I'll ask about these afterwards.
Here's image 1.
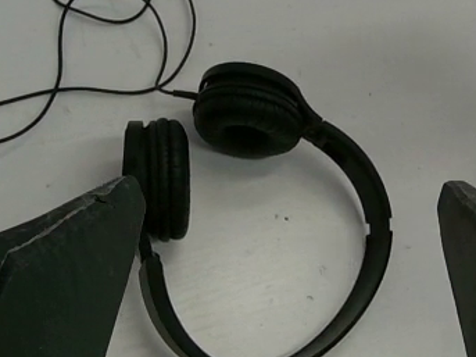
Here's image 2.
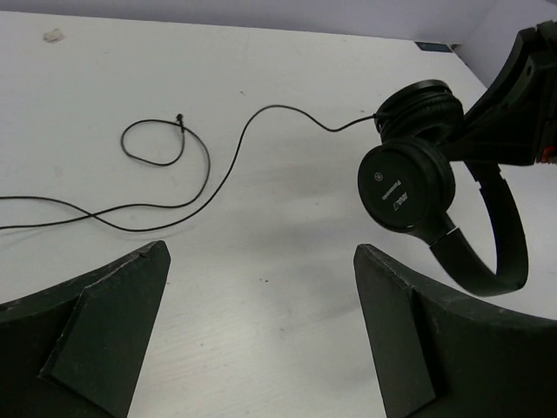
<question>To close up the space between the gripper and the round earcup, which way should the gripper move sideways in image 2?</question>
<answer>right</answer>
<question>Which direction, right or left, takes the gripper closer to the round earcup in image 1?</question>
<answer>left</answer>
